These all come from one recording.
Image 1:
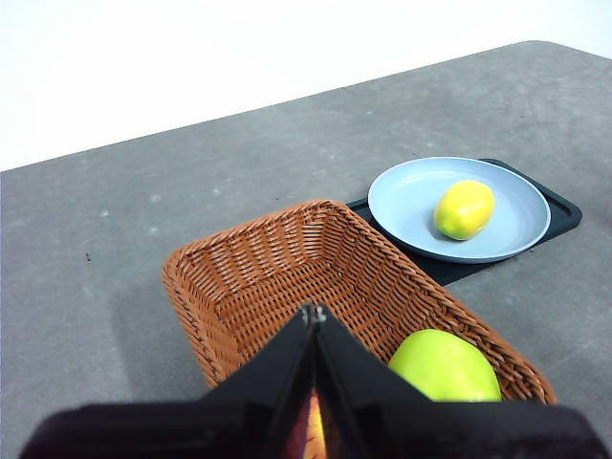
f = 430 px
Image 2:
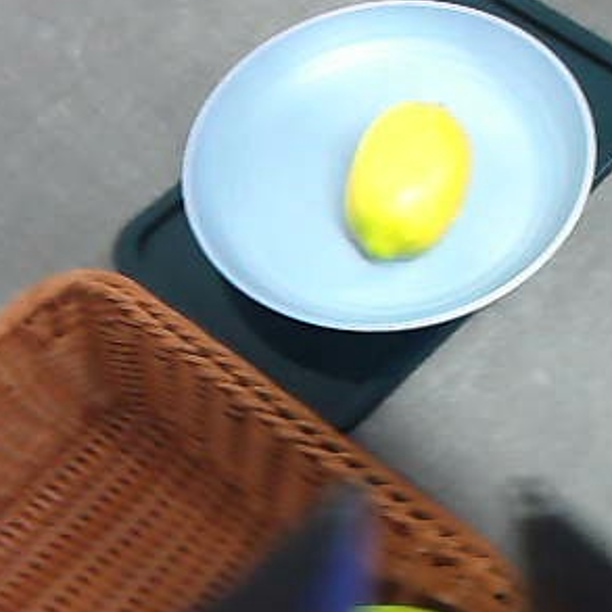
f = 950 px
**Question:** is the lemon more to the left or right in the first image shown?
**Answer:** right

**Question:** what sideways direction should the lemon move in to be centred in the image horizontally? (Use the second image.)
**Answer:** left

